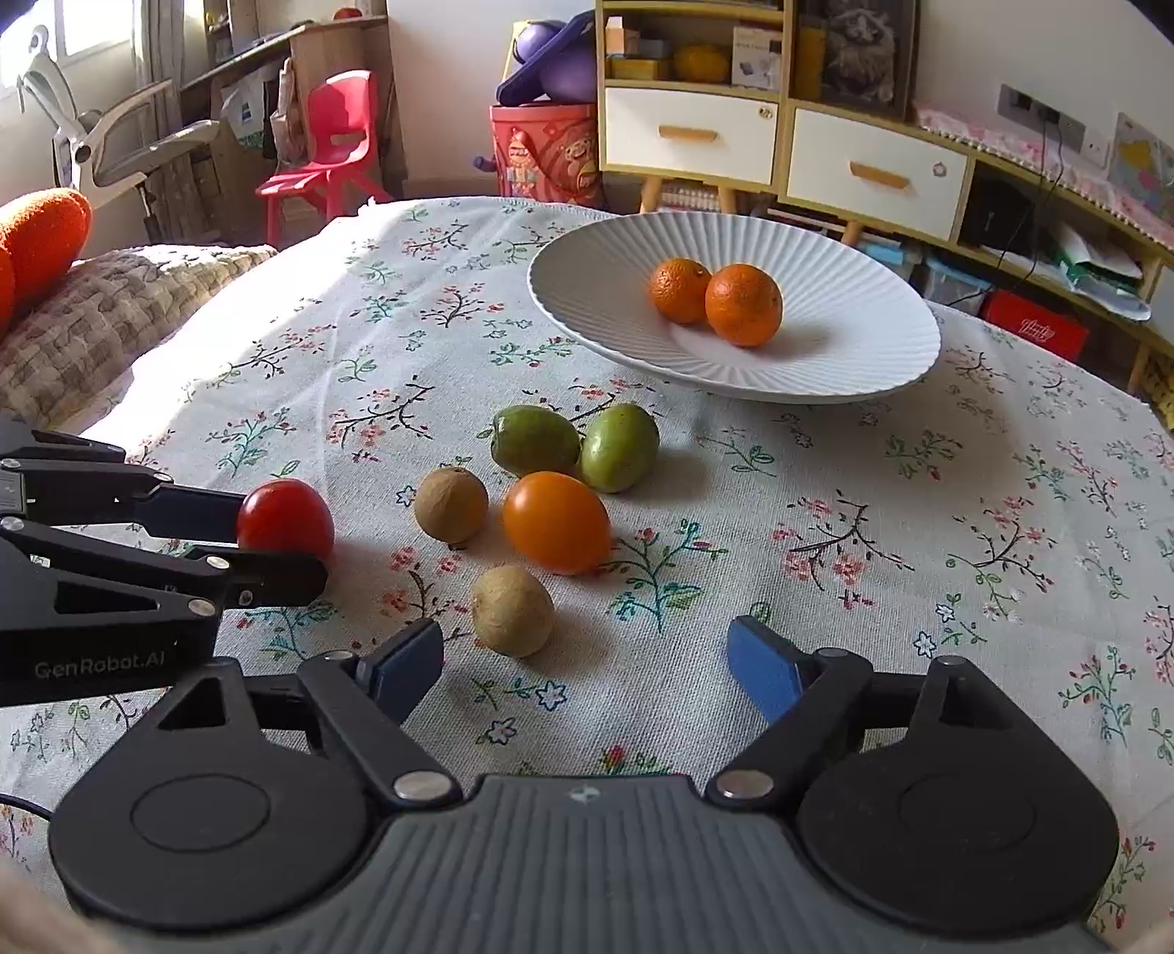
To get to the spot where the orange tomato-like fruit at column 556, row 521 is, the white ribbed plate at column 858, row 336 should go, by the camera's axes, 5.8 inches to the left, 3.5 inches down and 3.1 inches back.
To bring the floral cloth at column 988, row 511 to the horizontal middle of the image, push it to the left.
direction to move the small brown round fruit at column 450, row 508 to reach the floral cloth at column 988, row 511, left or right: right
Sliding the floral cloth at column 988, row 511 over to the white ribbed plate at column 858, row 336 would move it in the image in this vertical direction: up.
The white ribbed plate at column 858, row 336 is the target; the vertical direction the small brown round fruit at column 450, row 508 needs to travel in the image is up.
